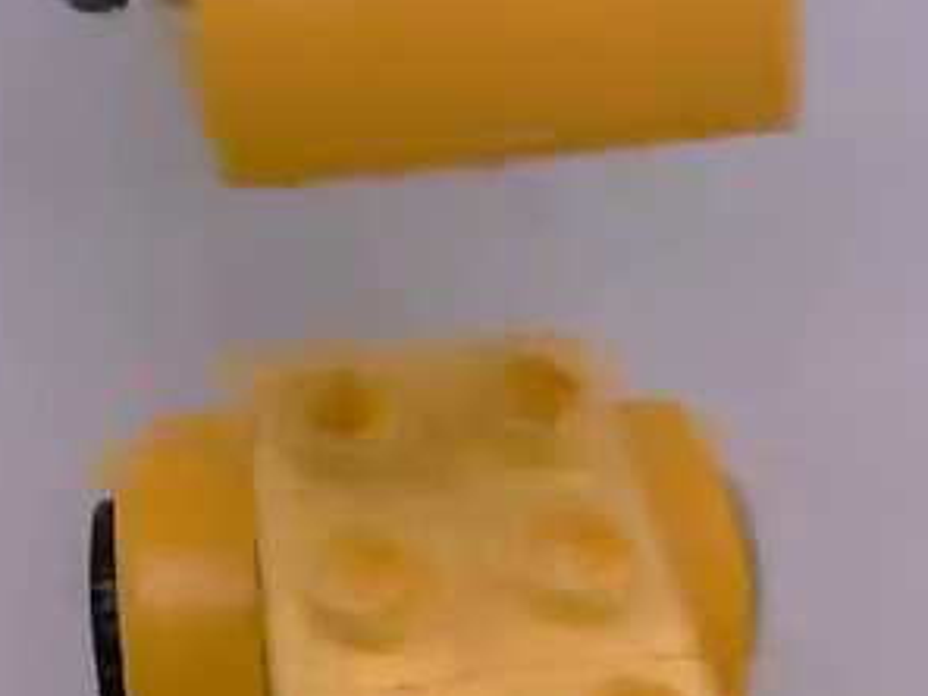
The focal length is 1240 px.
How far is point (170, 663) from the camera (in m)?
0.093
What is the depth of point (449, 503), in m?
0.096
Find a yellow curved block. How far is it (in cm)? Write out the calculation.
Position in the image: (192, 641)
Opposite edges: (122, 605), (259, 596)
Size in pixels = √((259 - 122)² + (605 - 596)²) = 137 px
Actual size ≈ 1.0 cm
Distance = focal length × actual size / size in pixels = 1240 × 1.0 / 137 = 9.1 cm
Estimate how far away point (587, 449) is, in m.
0.101
